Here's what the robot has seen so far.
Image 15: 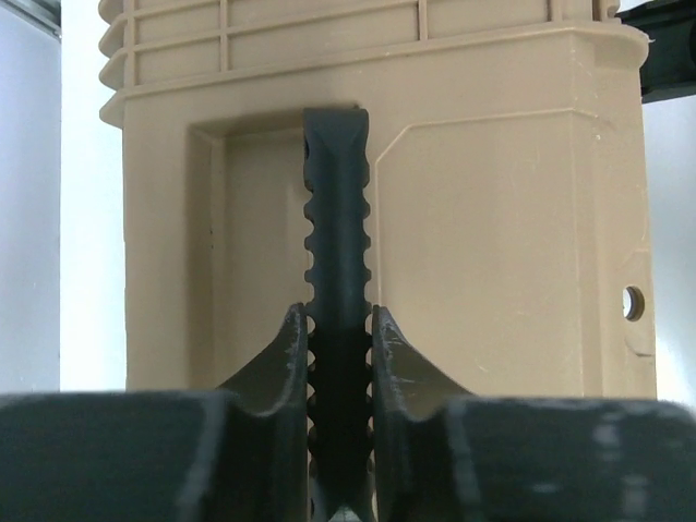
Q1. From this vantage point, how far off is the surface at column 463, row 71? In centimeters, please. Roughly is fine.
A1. 16 cm

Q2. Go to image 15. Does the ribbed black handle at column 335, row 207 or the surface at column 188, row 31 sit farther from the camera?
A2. the surface at column 188, row 31

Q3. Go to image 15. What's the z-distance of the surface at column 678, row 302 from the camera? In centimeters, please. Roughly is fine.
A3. 32 cm

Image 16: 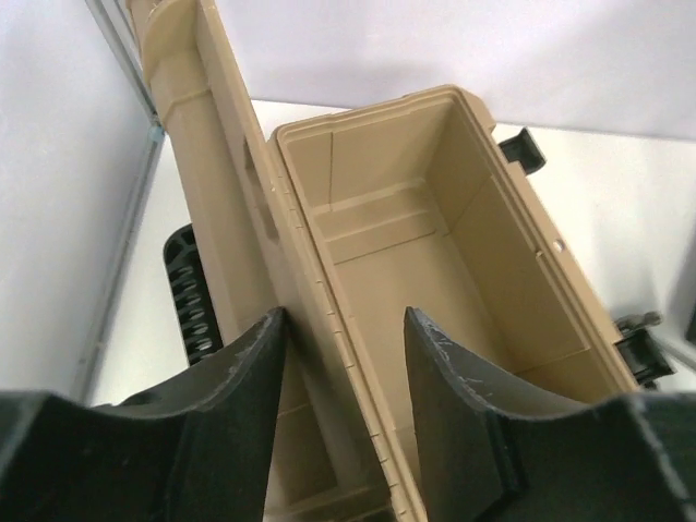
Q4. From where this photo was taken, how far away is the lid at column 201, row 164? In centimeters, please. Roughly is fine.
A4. 18 cm

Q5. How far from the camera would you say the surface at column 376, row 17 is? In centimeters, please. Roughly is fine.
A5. 53 cm

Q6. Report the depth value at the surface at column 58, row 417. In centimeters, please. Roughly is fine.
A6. 4 cm

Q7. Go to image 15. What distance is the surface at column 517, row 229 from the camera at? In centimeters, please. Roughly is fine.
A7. 15 cm

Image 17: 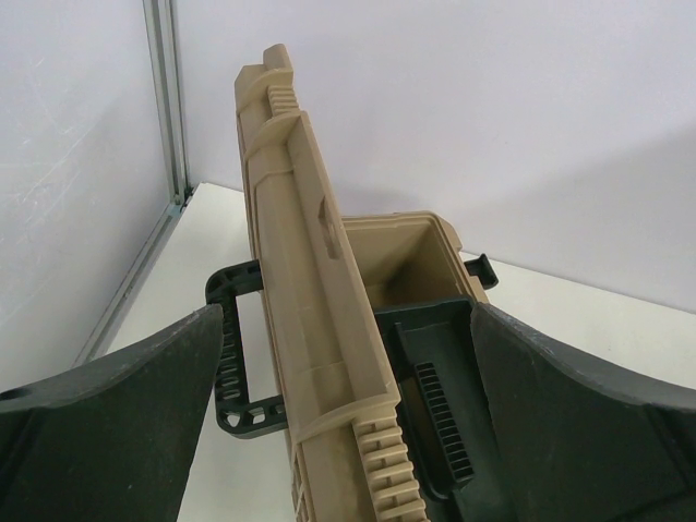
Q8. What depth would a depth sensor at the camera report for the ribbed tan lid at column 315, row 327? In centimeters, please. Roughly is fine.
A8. 22 cm

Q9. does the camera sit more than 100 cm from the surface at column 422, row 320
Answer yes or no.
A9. no

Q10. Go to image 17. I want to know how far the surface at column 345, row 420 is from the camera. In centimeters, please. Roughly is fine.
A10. 18 cm

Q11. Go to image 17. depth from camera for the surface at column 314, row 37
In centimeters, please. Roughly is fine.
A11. 56 cm

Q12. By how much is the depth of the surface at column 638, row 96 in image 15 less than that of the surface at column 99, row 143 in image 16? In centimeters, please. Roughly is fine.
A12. 39 cm

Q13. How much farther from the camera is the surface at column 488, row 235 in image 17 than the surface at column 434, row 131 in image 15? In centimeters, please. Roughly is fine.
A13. 64 cm

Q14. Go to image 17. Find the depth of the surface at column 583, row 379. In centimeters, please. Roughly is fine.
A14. 8 cm

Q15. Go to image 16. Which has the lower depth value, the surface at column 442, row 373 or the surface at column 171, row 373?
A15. the surface at column 442, row 373

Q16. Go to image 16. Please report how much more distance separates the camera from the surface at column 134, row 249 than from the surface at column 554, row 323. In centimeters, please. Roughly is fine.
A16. 15 cm

